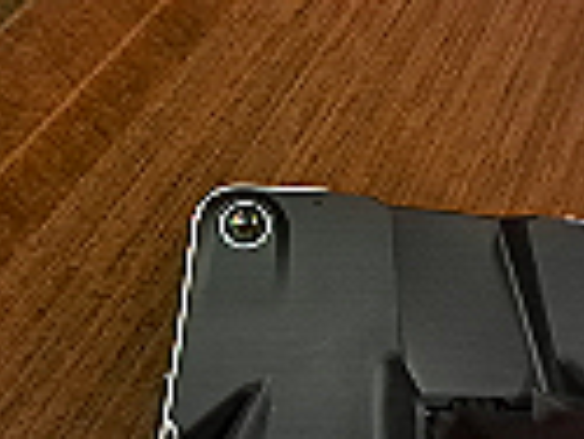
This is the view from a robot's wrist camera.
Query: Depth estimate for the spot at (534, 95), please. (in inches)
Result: Depth: 38.1 in.
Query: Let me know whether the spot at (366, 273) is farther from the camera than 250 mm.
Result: yes
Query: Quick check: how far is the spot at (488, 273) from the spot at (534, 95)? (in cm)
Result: I'd say 67.8 cm.
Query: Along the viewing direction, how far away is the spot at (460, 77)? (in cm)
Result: Maybe 93.7 cm.
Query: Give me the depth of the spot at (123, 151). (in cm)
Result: Around 75.1 cm.
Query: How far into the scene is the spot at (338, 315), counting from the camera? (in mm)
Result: 430 mm, roughly.
